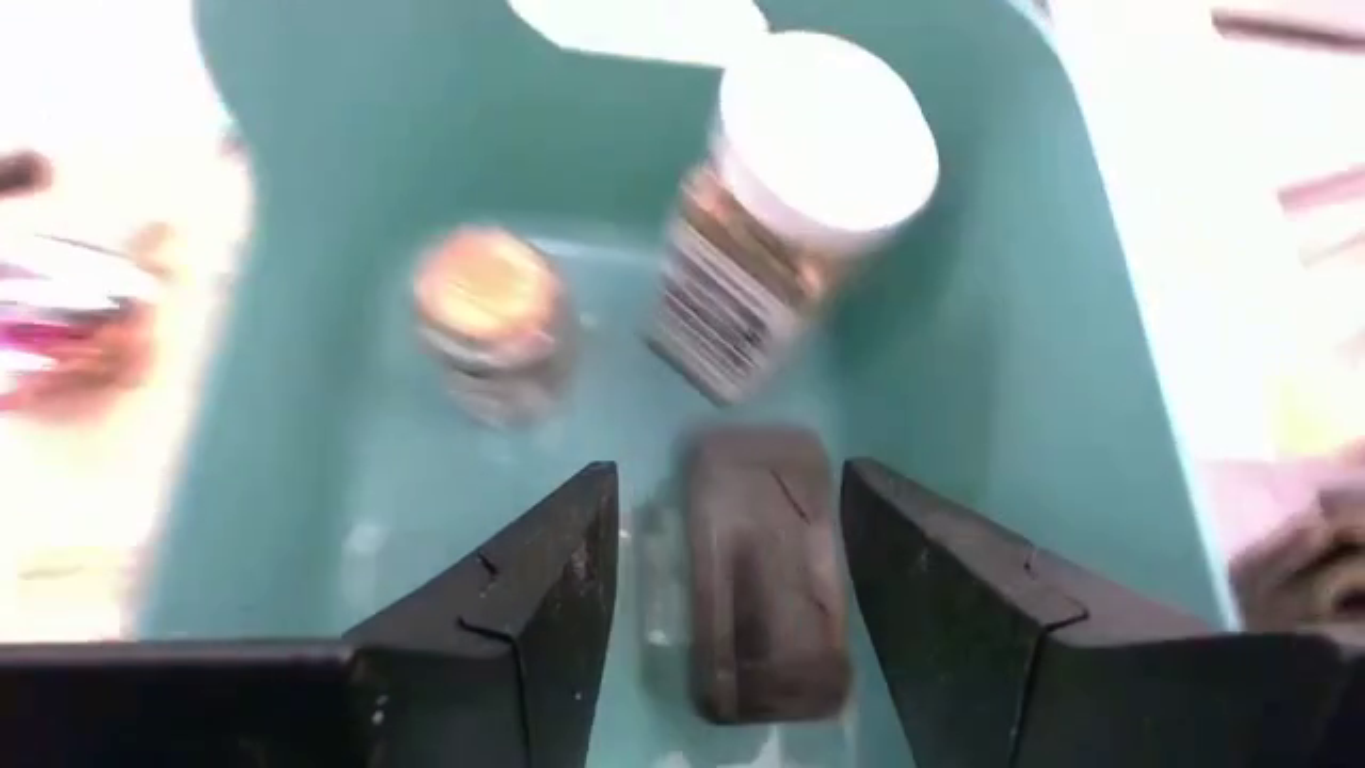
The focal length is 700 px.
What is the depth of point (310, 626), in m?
0.186
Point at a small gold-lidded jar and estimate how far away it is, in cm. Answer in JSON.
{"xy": [493, 301], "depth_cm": 16.8}
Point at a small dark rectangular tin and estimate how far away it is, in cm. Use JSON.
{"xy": [758, 564], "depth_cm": 17.5}
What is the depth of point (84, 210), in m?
0.229
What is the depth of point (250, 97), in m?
0.148
